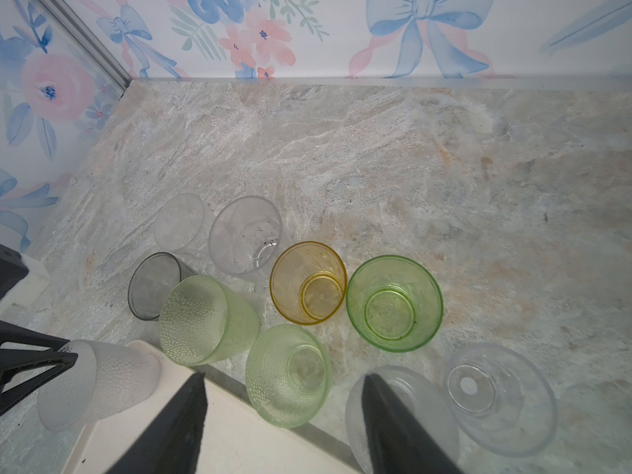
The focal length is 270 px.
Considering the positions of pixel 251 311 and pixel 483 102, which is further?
pixel 483 102

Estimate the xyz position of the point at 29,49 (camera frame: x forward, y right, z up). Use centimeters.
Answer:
(47.0, -58.0, 35.8)

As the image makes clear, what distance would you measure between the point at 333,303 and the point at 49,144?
710 mm

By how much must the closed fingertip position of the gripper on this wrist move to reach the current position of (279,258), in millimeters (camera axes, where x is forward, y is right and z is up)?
(169, -26, 30)

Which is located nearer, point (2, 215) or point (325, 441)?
point (325, 441)

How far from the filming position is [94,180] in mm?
499

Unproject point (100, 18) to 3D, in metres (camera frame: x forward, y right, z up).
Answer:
(0.500, -0.446, 0.426)

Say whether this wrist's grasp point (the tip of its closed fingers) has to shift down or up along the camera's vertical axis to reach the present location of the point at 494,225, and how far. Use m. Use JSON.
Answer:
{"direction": "up", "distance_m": 0.062}

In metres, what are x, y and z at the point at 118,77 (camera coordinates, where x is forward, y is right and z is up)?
(0.615, -0.500, 0.378)

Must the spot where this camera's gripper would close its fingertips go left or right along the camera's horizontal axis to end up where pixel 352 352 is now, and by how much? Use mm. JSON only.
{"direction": "right", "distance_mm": 49}

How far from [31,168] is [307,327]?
686 millimetres

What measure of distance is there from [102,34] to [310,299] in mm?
711

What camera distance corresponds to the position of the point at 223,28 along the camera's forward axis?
445 millimetres

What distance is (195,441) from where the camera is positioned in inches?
3.12

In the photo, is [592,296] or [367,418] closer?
[367,418]

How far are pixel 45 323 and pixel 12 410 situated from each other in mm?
121

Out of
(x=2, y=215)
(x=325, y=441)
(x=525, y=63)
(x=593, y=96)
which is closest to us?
(x=325, y=441)

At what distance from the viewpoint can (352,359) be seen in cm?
28.9

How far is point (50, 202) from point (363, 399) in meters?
0.796

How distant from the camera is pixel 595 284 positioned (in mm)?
274

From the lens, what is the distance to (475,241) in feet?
1.010

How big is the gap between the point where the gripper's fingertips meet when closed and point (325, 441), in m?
0.224

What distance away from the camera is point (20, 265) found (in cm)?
18.2

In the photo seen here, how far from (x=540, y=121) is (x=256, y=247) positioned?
1.199 ft

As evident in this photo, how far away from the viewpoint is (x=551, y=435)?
0.616 ft

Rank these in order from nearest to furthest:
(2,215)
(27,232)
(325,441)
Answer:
(325,441) < (2,215) < (27,232)

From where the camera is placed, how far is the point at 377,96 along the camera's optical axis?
40.8cm
